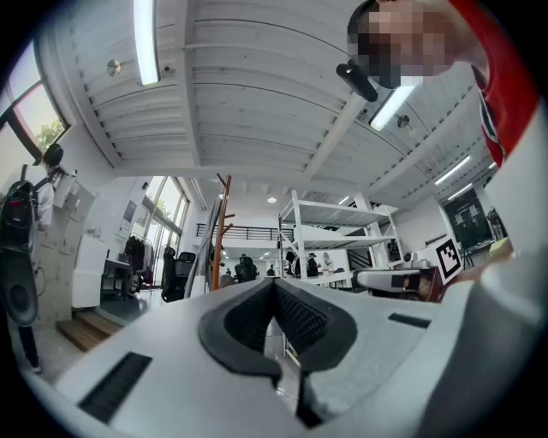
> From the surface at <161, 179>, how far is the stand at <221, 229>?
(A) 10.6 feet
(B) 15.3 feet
B
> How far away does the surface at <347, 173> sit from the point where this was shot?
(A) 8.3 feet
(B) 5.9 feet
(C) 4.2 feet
A
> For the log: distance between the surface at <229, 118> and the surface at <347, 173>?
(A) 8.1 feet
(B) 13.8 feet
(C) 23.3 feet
A
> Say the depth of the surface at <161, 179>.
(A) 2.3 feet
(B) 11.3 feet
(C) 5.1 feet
B
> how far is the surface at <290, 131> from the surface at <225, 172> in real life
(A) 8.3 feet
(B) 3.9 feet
B
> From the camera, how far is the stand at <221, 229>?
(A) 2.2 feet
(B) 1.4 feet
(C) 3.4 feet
A
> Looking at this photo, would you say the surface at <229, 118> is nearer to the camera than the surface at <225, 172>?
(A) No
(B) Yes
B
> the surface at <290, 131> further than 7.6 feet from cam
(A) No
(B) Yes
A
